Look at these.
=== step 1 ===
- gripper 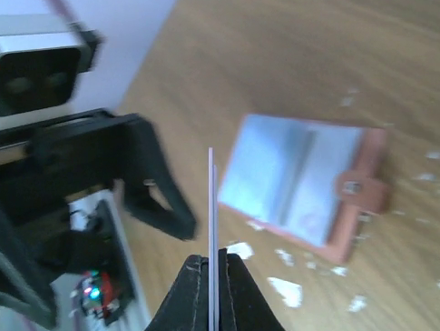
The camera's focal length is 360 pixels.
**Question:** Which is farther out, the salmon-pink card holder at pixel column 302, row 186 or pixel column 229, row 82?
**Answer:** Pixel column 229, row 82.

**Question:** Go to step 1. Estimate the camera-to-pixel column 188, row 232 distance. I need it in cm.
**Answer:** 19.9 cm.

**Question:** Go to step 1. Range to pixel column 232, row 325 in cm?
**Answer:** 6.2 cm.

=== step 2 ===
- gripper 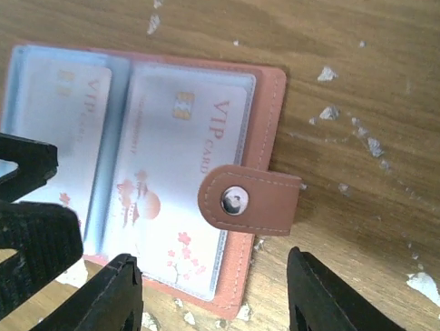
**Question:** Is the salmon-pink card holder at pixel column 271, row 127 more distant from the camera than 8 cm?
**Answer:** Yes.

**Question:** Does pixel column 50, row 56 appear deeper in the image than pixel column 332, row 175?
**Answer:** Yes.

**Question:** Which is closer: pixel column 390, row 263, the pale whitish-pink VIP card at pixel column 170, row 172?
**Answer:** Pixel column 390, row 263.

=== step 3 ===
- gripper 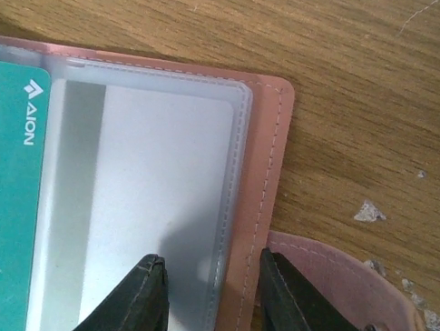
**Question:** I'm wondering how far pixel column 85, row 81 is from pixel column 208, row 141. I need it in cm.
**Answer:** 3.8 cm.

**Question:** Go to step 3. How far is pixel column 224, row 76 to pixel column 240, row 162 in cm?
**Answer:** 2.4 cm.

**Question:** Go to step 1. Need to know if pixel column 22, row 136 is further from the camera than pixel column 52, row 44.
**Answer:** Yes.

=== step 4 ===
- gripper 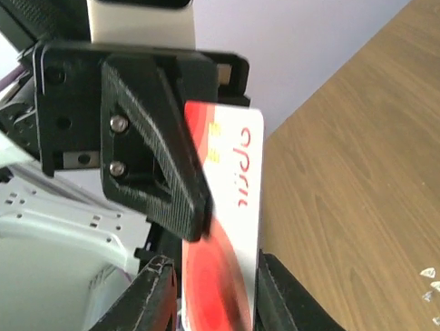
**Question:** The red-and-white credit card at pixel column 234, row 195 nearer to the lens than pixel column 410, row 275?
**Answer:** Yes.

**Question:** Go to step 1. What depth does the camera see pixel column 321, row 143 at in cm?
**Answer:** 29.3 cm.

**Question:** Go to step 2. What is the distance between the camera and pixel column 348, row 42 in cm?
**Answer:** 13.3 cm.

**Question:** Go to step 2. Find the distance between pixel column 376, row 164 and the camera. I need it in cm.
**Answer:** 13.1 cm.

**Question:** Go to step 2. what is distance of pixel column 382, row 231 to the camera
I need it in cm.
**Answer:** 13.0 cm.

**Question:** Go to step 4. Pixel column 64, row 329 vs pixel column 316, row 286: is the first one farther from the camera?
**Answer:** Yes.

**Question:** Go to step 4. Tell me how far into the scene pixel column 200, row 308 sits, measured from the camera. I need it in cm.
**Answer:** 10.9 cm.

